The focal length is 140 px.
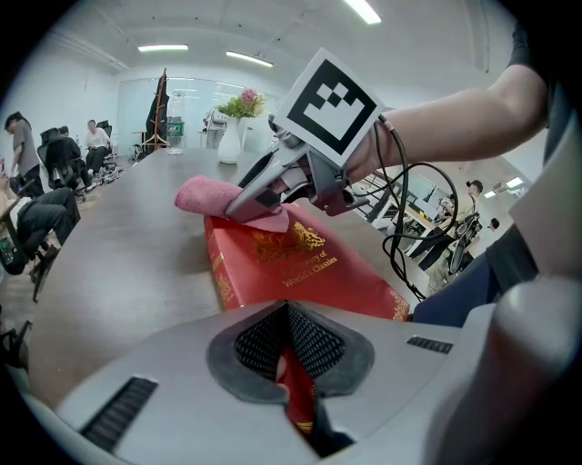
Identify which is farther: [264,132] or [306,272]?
[264,132]

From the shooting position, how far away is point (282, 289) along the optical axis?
12.2 cm

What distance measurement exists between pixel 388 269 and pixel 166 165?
0.772 meters

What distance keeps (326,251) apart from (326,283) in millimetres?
52

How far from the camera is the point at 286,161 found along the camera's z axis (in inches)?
4.28

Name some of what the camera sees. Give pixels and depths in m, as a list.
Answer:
- book (300, 268): 0.147 m

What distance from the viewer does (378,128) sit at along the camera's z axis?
108mm

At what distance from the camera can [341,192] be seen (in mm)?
141

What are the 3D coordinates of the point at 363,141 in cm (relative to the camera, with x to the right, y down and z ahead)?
(7.7, -9.2, 11.3)

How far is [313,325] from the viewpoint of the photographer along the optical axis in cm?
7.7

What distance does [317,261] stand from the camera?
163mm

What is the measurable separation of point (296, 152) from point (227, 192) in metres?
0.096

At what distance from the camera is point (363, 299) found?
13.2cm

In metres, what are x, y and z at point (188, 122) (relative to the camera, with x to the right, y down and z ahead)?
(-2.726, -3.057, 2.682)

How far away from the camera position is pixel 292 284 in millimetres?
129

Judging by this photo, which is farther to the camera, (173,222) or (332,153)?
(173,222)

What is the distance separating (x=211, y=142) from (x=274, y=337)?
3738 mm

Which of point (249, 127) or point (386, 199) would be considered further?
point (249, 127)
